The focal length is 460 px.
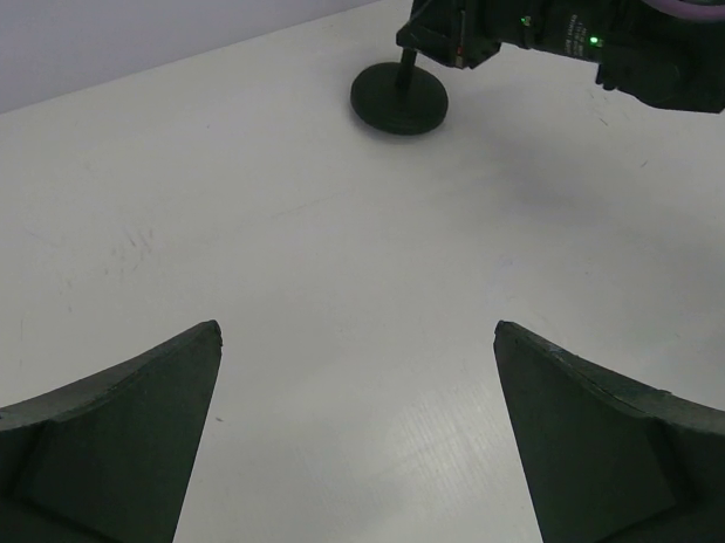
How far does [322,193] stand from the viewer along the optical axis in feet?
1.605

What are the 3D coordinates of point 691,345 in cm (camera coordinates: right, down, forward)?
(31.3, 7.1, 43.2)

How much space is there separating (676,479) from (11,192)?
0.607m

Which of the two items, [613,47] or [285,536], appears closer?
[613,47]

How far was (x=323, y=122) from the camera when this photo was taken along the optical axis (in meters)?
0.525

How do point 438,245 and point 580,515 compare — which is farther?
point 438,245

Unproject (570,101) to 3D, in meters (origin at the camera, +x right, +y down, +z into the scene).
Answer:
(0.247, -0.202, 0.543)

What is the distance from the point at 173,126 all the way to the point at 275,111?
11.6 cm

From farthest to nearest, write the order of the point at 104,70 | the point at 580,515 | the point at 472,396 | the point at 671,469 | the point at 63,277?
1. the point at 104,70
2. the point at 63,277
3. the point at 472,396
4. the point at 580,515
5. the point at 671,469

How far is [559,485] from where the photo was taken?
0.101 metres

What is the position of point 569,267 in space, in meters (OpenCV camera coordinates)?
(0.209, -0.004, 0.461)

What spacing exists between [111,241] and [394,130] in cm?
31.8

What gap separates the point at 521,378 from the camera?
124 millimetres

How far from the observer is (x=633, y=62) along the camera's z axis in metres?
0.301

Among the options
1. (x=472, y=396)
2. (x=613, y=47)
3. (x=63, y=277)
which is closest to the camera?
(x=613, y=47)

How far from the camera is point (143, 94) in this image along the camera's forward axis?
538 mm

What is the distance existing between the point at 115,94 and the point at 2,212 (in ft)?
0.592

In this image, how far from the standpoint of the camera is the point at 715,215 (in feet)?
1.596

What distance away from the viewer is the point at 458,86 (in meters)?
0.549

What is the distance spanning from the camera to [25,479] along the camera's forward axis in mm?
64

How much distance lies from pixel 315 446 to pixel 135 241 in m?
0.273

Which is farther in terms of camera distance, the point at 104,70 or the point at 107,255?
the point at 104,70

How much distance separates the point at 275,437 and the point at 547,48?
387 mm
